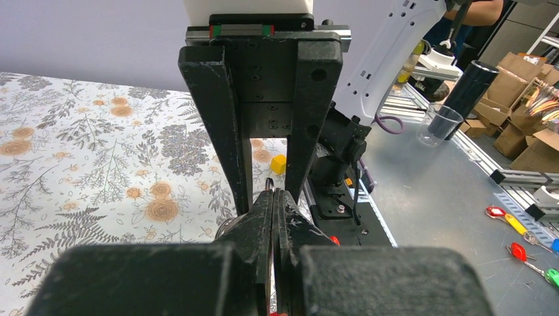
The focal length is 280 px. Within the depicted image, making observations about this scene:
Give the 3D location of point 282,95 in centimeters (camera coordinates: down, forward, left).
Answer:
(-3.7, 16.0, -0.1)

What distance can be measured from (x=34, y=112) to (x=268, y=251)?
2.103 ft

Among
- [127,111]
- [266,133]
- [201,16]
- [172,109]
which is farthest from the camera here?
[172,109]

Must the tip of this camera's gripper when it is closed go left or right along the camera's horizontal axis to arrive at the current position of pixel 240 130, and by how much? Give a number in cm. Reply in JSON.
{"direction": "left", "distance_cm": 2.0}

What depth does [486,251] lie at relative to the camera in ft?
1.641

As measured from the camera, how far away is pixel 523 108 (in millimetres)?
2907

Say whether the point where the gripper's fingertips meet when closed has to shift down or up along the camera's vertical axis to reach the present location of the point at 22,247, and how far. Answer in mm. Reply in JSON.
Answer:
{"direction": "down", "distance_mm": 84}

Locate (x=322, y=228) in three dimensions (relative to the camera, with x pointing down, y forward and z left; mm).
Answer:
(109, 457, -66)

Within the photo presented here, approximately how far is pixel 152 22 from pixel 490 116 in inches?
138.62

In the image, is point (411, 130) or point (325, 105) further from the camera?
point (411, 130)

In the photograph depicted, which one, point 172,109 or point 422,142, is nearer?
point 172,109

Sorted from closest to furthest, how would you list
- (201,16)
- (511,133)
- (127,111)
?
(201,16), (127,111), (511,133)

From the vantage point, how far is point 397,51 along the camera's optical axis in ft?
1.303

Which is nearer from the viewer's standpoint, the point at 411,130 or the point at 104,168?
the point at 104,168

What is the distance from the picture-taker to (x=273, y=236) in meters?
0.088

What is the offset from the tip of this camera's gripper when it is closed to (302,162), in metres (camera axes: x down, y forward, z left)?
(-0.018, 0.012, -0.015)

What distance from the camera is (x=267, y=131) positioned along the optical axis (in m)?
0.197

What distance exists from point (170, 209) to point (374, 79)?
1.173ft

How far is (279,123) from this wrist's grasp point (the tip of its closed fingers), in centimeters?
5.6

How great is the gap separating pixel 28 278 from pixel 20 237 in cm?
6.2

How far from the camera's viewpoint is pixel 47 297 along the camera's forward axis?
0.030 metres

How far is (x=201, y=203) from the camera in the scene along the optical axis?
0.445m

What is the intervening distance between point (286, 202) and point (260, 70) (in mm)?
69

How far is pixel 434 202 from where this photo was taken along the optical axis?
1.884 feet

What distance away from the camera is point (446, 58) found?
1.252 metres

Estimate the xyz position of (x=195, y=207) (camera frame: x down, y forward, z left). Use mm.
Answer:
(72, 435, 131)

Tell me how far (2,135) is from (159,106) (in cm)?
26.0
